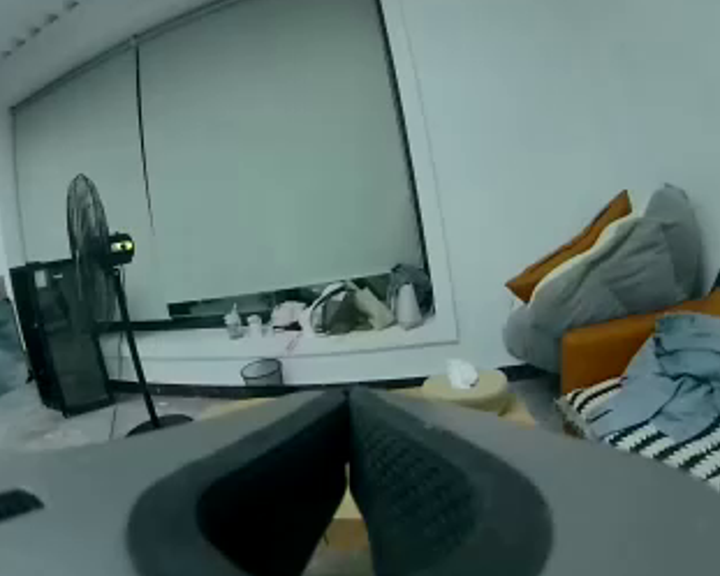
Kindly provide the distance between point <306, 343> and point <304, 364>. [cm] Digits only.
12
For this image, determine the depth of point <306, 343>. [cm] Digits only.
188
So how far away from us is point <304, 364> in this picture (cm)? Digits only.
189
How far do you reckon point <538, 318> is from point <184, 45> (cm)? Digits only.
245
